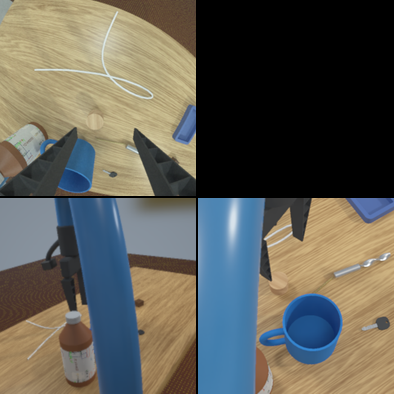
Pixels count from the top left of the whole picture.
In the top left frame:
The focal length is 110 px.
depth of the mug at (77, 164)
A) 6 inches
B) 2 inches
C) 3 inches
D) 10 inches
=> A
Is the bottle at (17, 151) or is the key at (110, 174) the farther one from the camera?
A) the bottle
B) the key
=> B
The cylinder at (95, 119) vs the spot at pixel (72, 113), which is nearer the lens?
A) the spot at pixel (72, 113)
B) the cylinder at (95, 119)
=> B
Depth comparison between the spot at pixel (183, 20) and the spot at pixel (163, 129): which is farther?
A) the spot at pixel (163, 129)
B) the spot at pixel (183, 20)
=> B
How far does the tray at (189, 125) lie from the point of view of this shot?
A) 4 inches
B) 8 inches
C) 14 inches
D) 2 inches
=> B
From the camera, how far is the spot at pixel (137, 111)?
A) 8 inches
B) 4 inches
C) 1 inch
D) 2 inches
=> A
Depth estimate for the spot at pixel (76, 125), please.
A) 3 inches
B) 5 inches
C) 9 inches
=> C
